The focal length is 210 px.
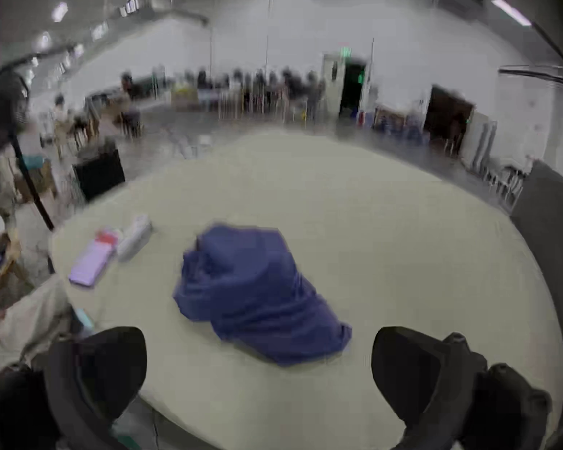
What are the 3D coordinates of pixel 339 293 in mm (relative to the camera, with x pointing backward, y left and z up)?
(-330, -100, -116)

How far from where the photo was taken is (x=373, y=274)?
0.373 meters

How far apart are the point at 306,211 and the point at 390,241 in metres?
0.218

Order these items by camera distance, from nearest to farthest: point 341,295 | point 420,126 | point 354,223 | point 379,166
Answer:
point 341,295, point 354,223, point 379,166, point 420,126

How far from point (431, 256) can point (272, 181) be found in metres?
0.470

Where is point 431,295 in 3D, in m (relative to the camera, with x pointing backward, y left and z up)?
(-0.349, -0.322, -0.145)

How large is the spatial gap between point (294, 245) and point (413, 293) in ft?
0.870

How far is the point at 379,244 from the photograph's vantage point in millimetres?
436

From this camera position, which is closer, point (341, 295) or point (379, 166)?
point (341, 295)

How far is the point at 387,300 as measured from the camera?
331 mm

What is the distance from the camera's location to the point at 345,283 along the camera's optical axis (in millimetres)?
348

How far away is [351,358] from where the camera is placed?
0.250m

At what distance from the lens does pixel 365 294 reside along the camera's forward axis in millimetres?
336

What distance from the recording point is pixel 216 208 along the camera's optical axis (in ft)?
1.483

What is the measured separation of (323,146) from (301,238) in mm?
597

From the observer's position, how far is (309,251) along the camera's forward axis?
39.1cm

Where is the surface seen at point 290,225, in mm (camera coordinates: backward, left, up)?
(-439, -20, -1)

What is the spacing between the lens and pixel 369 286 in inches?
13.75

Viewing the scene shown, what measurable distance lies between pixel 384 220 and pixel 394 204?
0.380 feet

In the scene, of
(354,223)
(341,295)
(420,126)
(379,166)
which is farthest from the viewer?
(420,126)

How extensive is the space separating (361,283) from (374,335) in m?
0.099

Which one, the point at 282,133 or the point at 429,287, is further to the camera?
the point at 282,133

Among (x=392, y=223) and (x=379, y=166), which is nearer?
(x=392, y=223)
